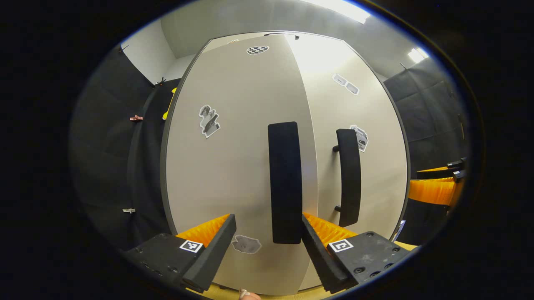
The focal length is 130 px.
Question: From this photo, how wide is the handle located at (284, 147)? Measure in m. Format: JSON
Answer: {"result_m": 0.028}

Question: How far back from the lens is the handle located at (284, 147)? Measure in m. Format: JSON
Answer: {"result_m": 0.121}

